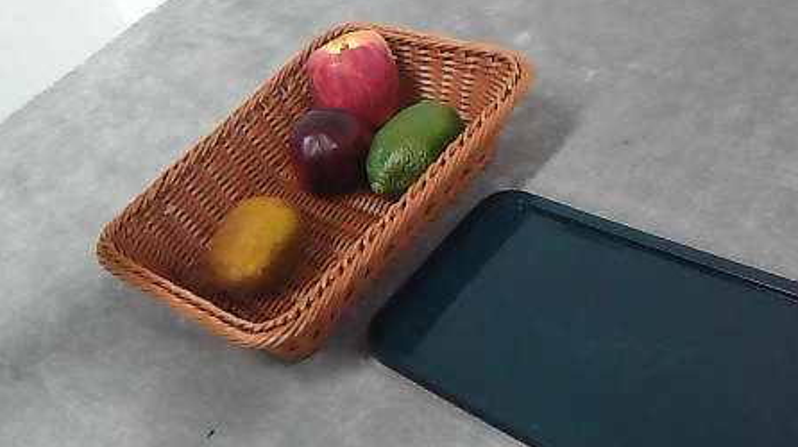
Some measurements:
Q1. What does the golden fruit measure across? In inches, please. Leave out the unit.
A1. 2.6

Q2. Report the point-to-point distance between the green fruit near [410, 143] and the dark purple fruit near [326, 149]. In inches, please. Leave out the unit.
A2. 2.4

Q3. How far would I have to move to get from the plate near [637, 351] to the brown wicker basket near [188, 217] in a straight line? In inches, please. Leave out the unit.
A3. 12.8

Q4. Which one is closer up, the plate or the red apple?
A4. plate

